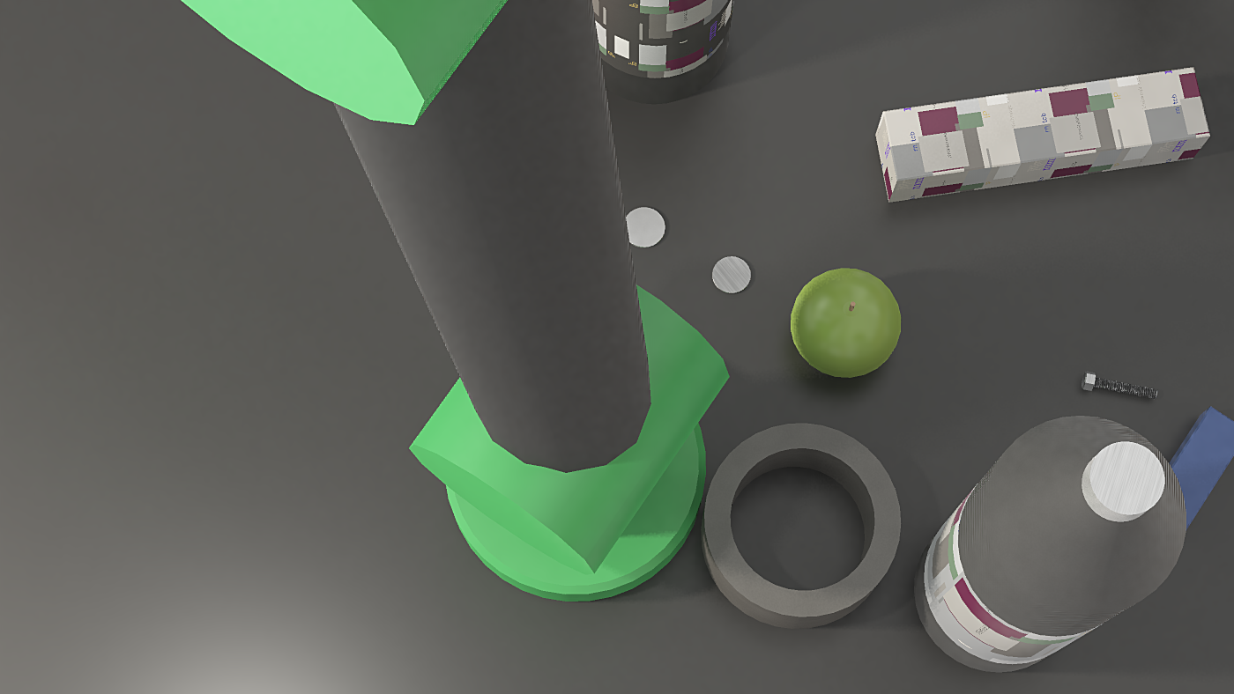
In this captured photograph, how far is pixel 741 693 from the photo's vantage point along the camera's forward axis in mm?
1136

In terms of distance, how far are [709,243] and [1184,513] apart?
36.5cm

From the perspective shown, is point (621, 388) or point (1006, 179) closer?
point (621, 388)

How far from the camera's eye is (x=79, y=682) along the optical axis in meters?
1.138

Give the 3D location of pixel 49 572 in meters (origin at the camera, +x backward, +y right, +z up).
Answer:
(-1.154, -0.309, -0.123)

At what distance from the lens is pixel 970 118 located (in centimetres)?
118.0

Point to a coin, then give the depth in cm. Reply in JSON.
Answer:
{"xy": [645, 227], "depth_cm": 120.2}

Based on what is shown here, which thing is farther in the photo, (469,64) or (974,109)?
(974,109)

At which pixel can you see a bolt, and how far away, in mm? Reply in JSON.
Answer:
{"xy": [1116, 386], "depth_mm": 1173}

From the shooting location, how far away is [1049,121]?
1.180 metres

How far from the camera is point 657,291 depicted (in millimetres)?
1194

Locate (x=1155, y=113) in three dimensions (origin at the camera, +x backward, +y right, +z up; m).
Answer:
(-1.181, 0.301, 0.131)

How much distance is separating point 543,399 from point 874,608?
1.204 feet

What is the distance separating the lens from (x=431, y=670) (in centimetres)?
114.0

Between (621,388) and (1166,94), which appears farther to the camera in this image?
(1166,94)

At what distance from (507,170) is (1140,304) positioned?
0.659 meters

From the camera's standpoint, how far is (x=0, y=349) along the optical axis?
3.892 feet

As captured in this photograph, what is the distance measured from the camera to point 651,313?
977mm

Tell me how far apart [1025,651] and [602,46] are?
1.311 ft
